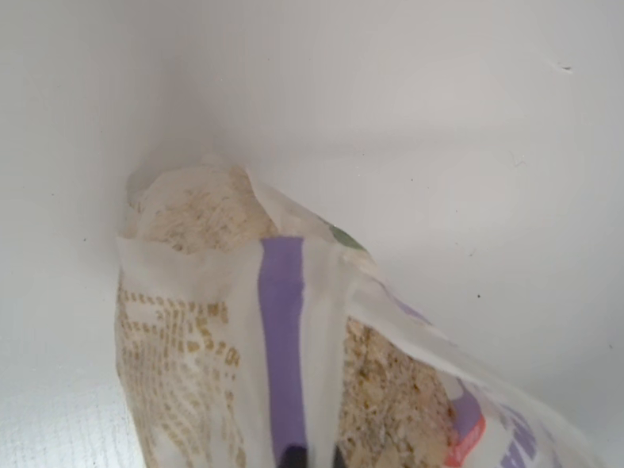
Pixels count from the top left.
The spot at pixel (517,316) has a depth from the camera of forty centimetres.
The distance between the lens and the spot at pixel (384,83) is thirty-two centimetres.
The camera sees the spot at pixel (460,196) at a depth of thirty-six centimetres.
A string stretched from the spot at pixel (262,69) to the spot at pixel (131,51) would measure seven centimetres.
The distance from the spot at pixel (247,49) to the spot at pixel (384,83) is nine centimetres.
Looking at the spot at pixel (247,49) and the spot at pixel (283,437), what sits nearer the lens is the spot at pixel (283,437).
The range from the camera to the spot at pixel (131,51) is twenty-five centimetres.
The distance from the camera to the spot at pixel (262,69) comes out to twenty-eight centimetres.
